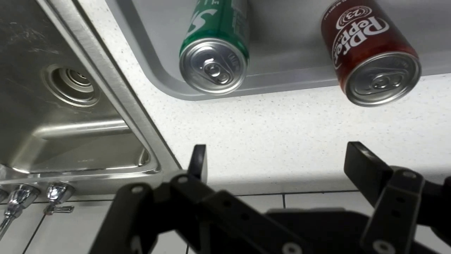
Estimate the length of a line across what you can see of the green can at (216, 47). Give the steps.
Actual span ≈ 5.0 cm
Edges: (180, 47), (247, 47)
Apparent span = 247 - 180 = 67 px
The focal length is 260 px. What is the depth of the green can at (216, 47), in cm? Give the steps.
Depth = focal length * actual span / apparent span = 260 * 5.0 / 67 = 19.4 cm
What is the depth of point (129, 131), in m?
0.594
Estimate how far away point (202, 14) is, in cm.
20.9
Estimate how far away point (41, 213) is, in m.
0.637
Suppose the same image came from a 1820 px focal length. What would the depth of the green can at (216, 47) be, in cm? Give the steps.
Depth = focal length * actual span / apparent span = 1820 * 5.0 / 67 = 135.8 cm
